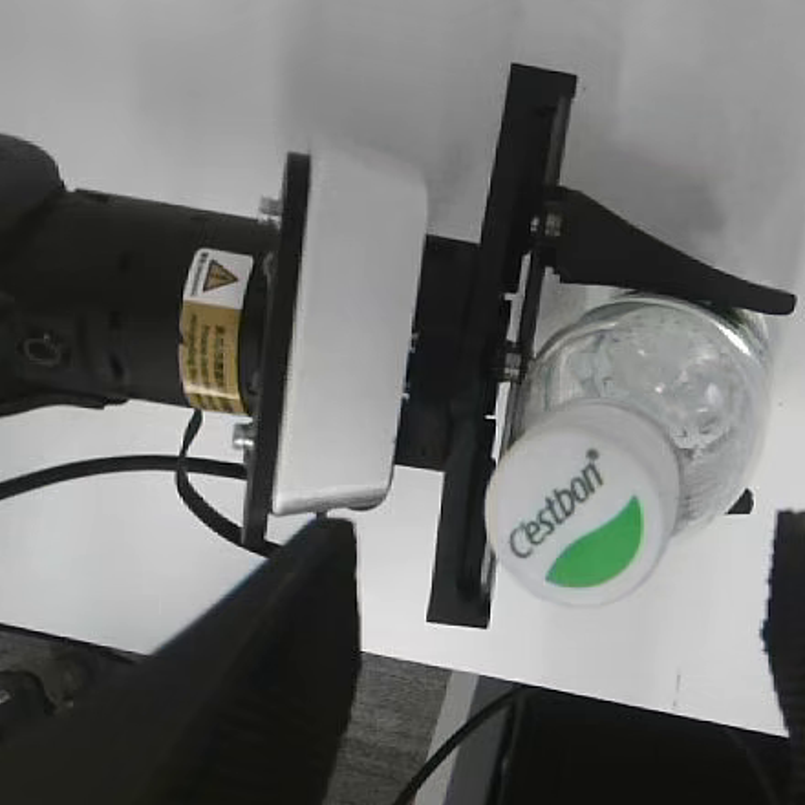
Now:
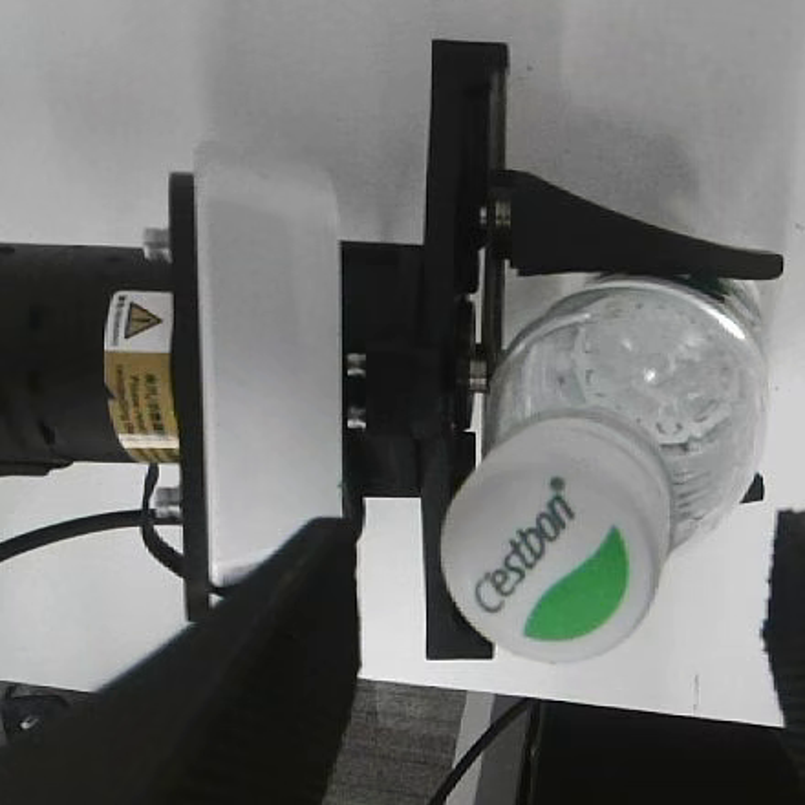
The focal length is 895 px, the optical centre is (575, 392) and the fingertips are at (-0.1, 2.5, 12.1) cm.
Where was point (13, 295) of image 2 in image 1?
[108, 239]
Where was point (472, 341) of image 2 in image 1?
[506, 337]
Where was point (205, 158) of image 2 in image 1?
[321, 144]
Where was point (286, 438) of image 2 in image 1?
[356, 396]
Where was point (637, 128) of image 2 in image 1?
[674, 165]
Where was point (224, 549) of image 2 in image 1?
[289, 483]
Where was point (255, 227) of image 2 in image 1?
[356, 210]
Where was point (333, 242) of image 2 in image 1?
[421, 232]
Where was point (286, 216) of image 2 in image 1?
[384, 204]
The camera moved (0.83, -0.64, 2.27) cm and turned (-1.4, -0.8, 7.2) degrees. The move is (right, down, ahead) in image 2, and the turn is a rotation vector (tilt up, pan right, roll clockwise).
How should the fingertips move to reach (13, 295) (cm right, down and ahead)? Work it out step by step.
Match in image 1: (108, 239)
Lens distortion: small
With the camera's turn undone = (108, 239) rotated by (1.4, 0.8, -7.2) degrees = (105, 277)
Disparity in x = 105 - 13 = 92 px
Pixels from centre = 105 - 575 = -470 px
Depth = (focal length * move right - pixels from centre * move ahead) / disparity = (895 * 0.83 - (-470) * 2.27) / 92 = (742.85 - (-1066.9)) / 92 = 1809.75 / 92 = 19.7 cm
Right of the camera ≈ -12.2 cm
Down from the camera ≈ -2.1 cm
From the fingertips = (right, down, depth) - fingertips = (-12.2, -2.1, 19.7) - (-0.1, 2.5, 12.1) = (-12.1, -4.6, 7.6) cm
Between the fingers? no
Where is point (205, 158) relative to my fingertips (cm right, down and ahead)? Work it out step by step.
Match in image 1: (321, 144)
Lens distortion: small
With the camera's turn undone = (321, 144) rotated by (1.4, 0.8, -7.2) degrees = (302, 155)
Disparity in x = 302 - 205 = 97 px
Pixels from centre = 302 - 575 = -273 px
Depth = (focal length * move right - pixels from centre * move ahead) / disparity = (895 * 0.83 - (-273) * 2.27) / 97 = (742.85 - (-619.71)) / 97 = 1362.56 / 97 = 14.0 cm
Right of the camera = (x - centre x) * depth / focal length = (205 - 575) * 14.0 / 895 = -5.8 cm
Down from the camera = (y - centre y) * depth / focal length = (158 - 392) * 14.0 / 895 = -3.7 cm
From the fingertips = (right, down, depth) - fingertips = (-5.8, -3.7, 14.0) - (-0.1, 2.5, 12.1) = (-5.7, -6.2, 1.9) cm
Between the fingers? no
